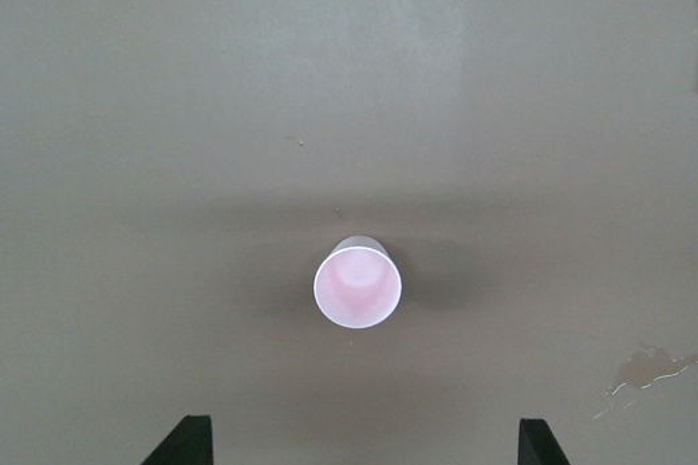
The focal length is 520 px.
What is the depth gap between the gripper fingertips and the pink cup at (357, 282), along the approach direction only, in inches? Roughly 14.7 in ahead of the tips.
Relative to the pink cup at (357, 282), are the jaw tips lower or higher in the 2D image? In the 2D image, the jaw tips appear lower than the pink cup at (357, 282).
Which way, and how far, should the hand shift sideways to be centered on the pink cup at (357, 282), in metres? That's 0.036 m left.
